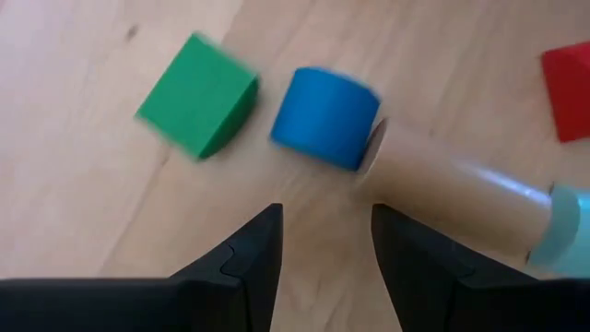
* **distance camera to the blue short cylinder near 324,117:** 102 millimeters
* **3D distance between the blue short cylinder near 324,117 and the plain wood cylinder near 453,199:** 49 millimeters
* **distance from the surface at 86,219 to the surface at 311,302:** 102 millimeters
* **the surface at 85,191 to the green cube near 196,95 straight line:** 70 millimeters
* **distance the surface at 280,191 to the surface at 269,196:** 5 millimeters
